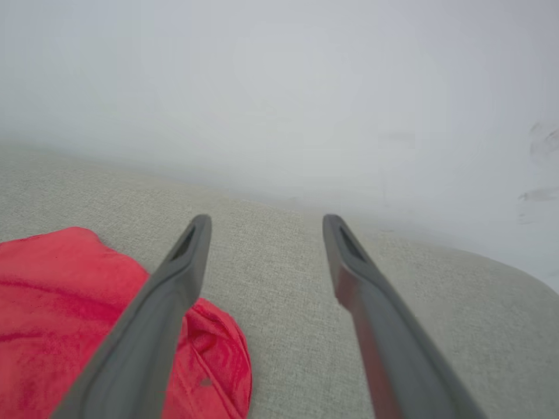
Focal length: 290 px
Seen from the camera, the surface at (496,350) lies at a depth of 253 millimeters.
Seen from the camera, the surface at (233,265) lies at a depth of 285 millimeters.
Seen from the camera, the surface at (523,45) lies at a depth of 325 millimeters.
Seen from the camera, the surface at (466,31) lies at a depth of 331 millimeters.
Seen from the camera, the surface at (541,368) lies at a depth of 247 millimeters.
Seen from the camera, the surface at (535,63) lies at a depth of 332 millimeters.
